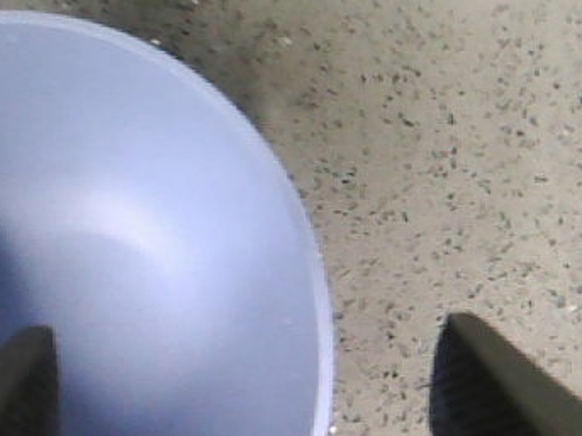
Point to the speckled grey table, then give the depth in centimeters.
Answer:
[518,21], 25.3 centimeters

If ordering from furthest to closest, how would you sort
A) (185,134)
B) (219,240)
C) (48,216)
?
(48,216)
(219,240)
(185,134)

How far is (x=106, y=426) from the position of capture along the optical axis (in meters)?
0.241

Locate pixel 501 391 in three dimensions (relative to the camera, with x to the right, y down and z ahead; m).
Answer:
(0.023, 0.019, 0.094)

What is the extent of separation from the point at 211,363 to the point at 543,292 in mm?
96

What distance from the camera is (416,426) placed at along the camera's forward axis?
238mm

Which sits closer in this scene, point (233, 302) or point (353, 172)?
point (233, 302)

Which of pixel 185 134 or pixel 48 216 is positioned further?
pixel 48 216

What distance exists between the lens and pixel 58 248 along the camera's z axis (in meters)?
0.242

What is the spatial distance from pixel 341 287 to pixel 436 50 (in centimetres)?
7.8

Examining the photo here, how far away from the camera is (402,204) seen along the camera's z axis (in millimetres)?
246

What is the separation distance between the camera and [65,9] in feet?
0.854

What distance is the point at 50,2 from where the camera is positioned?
26.1 cm

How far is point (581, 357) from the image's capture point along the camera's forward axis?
239 millimetres

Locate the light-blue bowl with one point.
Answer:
(11, 294)

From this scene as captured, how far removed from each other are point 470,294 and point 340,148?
2.22 inches

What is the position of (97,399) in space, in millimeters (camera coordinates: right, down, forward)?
(-56, 52, 243)

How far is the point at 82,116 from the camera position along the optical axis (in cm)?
21.2

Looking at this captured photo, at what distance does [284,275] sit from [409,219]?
0.066 m
